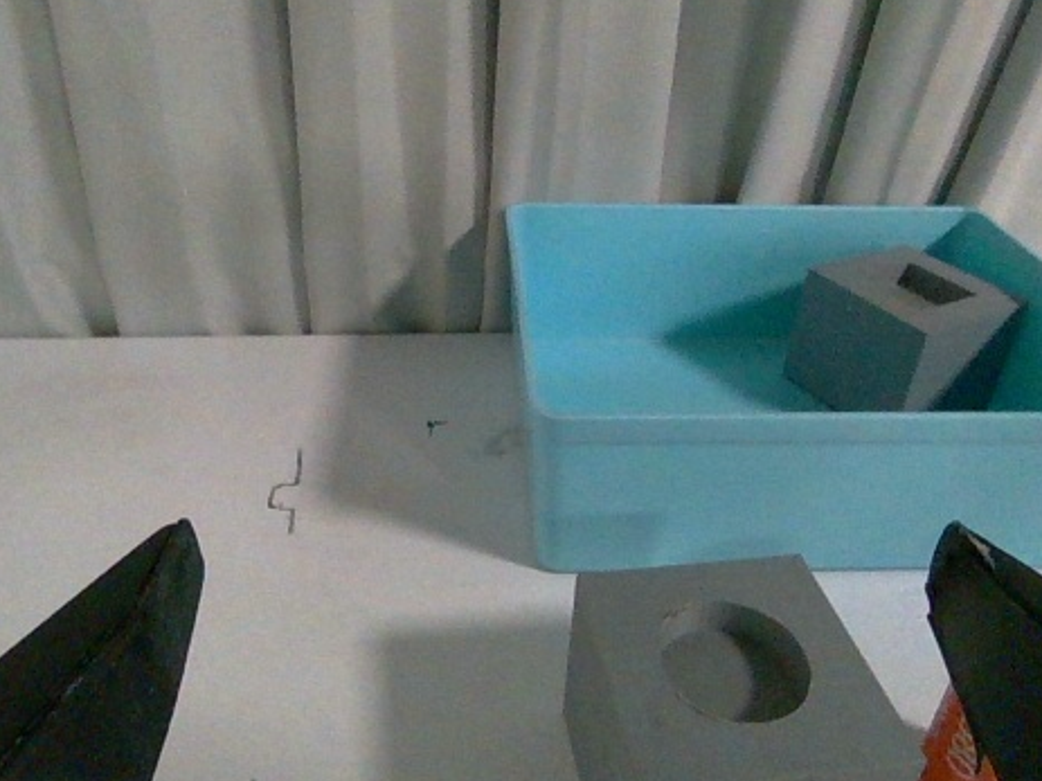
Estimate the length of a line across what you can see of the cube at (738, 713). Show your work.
Actual size ≈ 12.1 cm
Endpoints: (566, 713), (894, 713)
Size in the image = 894 - 566 = 328 px
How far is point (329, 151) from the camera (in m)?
0.551
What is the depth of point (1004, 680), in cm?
8.8
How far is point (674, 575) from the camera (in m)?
0.335
